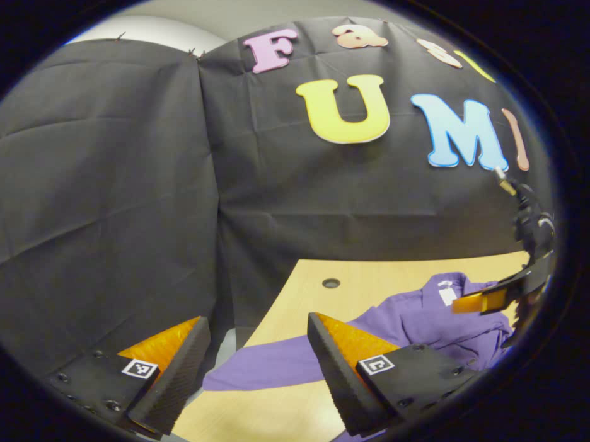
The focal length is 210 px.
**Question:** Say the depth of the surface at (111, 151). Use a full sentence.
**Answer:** From the look of it, the surface at (111, 151) is 18.8 in from the camera.

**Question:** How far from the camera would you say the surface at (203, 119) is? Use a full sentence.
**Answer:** The depth of the surface at (203, 119) is 36.6 in.

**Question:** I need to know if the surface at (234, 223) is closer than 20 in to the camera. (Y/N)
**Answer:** N

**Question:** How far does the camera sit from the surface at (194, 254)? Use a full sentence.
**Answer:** The distance from the camera to the surface at (194, 254) comes out to 35.7 in.

